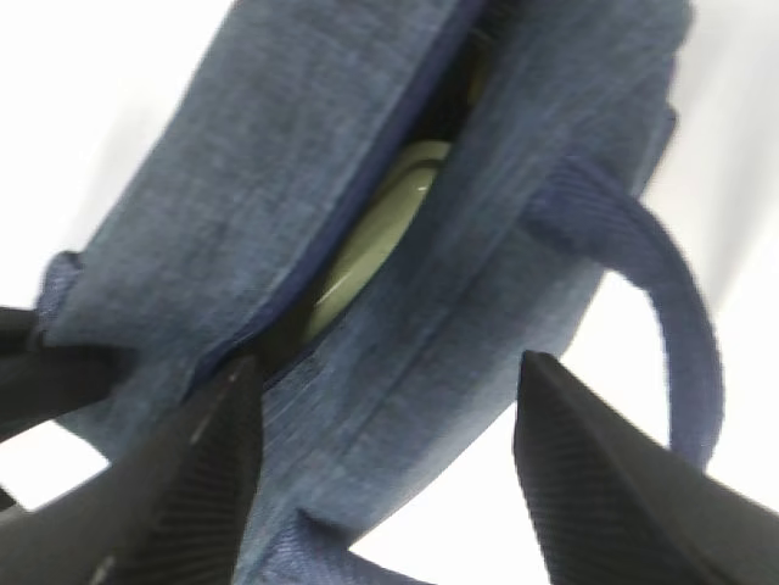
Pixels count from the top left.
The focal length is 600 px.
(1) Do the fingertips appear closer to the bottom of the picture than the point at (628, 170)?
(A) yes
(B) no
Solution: A
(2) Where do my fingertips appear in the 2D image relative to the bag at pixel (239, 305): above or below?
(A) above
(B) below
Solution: B
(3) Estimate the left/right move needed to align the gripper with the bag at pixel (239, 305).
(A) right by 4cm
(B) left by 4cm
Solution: B
